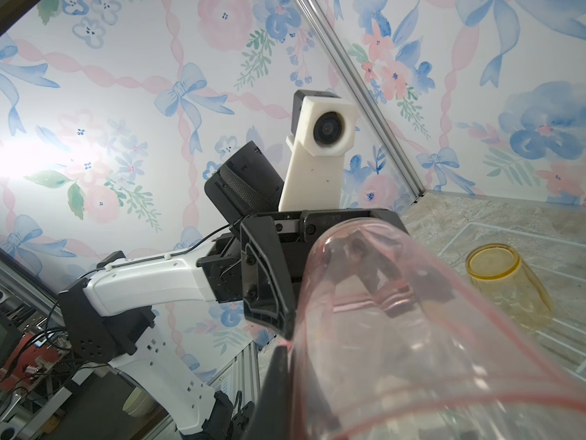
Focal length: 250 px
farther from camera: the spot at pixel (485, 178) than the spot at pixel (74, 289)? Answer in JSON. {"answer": true}
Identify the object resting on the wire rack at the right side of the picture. It is a see-through yellow tumbler.
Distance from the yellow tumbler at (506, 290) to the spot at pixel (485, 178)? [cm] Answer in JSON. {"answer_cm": 36.8}
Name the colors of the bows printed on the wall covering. Light blue
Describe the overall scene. A white and black robot arm with a camera mounted on it is holding a transparent pink cup close to the viewer. A yellow see-through tumbler sits on a white wire rack to the right. Behind them are walls covered in a floral pattern with ribbons and bows, joined by a metal frame bar.
